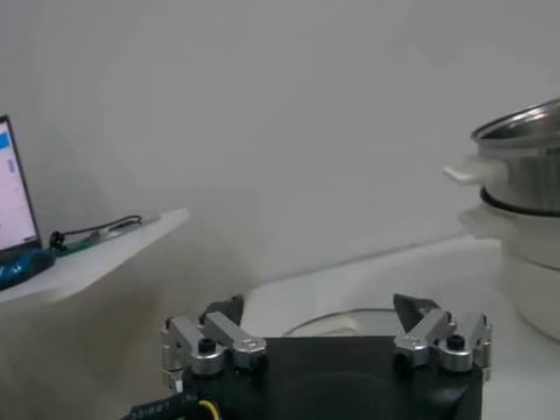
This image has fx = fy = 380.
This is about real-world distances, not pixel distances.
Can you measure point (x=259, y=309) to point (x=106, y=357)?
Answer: 532 mm
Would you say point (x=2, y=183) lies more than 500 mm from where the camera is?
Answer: yep
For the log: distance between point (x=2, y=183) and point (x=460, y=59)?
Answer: 857 mm
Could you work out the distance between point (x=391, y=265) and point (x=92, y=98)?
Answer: 692 mm
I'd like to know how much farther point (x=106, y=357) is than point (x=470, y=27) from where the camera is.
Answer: 335 mm
